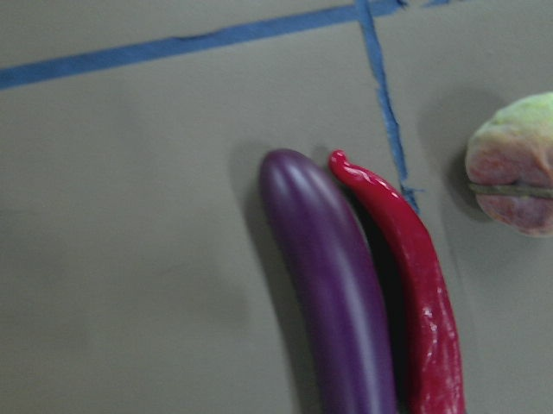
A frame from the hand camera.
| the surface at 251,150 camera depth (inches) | 8.8 |
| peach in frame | true |
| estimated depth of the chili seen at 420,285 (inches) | 8.6 |
